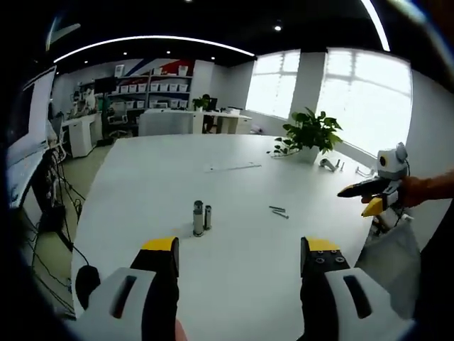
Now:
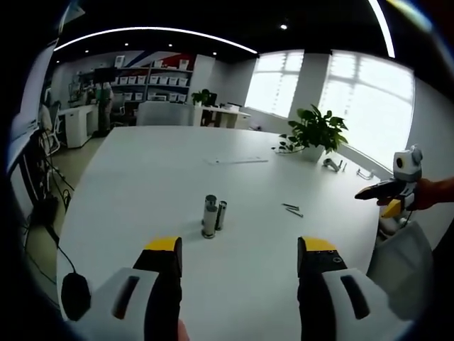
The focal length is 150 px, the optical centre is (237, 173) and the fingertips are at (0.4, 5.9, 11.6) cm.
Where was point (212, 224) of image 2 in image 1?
[201, 225]
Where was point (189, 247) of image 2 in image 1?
[183, 246]
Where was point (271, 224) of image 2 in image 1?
[258, 225]
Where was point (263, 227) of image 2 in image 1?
[250, 228]
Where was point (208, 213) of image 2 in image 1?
[196, 216]
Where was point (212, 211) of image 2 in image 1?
[199, 214]
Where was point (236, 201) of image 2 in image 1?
[226, 205]
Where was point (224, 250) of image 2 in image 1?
[214, 248]
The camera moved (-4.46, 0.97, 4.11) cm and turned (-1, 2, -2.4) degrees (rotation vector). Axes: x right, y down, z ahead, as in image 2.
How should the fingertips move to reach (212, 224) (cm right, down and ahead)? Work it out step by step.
Match in image 1: (201, 225)
Lens distortion: too large to triangulate
Estimated depth ≈ 24.5 cm
Right of the camera ≈ -4.2 cm
Down from the camera ≈ 8.8 cm
Offset = (right, down, depth) - fingertips = (-4.2, 8.8, 24.5) - (0.4, 5.9, 11.6) = (-4.6, 2.9, 12.9) cm
Between the fingers? no
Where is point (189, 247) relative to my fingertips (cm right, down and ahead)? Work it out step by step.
Match in image 1: (183, 246)
Lens distortion: too large to triangulate
Estimated depth ≈ 22.0 cm
Right of the camera ≈ -8.1 cm
Down from the camera ≈ 12.4 cm
Offset = (right, down, depth) - fingertips = (-8.1, 12.4, 22.0) - (0.4, 5.9, 11.6) = (-8.5, 6.5, 10.4) cm
Between the fingers? no
